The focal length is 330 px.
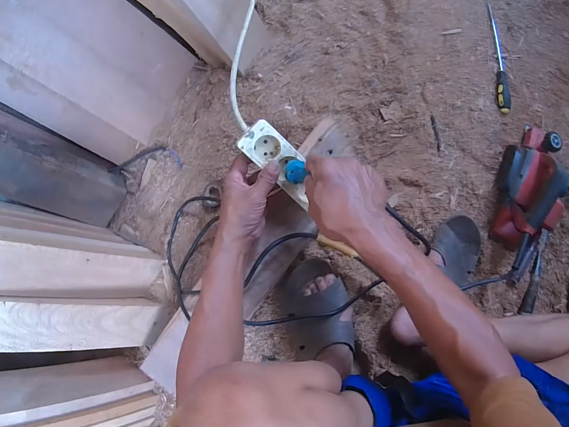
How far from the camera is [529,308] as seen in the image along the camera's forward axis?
0.532 metres

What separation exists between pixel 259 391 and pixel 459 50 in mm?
752

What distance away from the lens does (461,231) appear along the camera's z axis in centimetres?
56.6

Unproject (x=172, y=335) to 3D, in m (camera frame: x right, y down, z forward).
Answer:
(-0.206, 0.217, 0.548)

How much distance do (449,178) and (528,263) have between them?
256 mm

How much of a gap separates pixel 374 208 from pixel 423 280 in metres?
0.095

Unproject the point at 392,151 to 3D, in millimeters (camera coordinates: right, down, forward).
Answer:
(207, -123, 613)

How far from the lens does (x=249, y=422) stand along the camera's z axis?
20.3cm

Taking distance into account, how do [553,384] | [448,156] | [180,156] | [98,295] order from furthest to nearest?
[180,156] > [448,156] > [98,295] > [553,384]

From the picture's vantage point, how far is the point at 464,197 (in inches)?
23.34

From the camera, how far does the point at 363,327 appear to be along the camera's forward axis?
586mm

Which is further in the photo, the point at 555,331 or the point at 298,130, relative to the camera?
the point at 298,130

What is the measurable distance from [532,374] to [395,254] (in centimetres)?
31.8

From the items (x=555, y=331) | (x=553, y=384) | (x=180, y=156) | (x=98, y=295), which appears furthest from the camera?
(x=180, y=156)

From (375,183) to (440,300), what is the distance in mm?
152

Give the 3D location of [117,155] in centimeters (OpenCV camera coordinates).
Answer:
(-37.4, -13.9, 67.7)

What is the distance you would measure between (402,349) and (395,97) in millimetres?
495

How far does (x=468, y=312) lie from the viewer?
0.977 ft

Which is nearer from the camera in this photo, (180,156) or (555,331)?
(555,331)

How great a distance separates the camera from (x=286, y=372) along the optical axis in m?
0.275

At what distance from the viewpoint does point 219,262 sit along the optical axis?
43.8 centimetres

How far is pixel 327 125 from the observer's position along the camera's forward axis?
549 mm
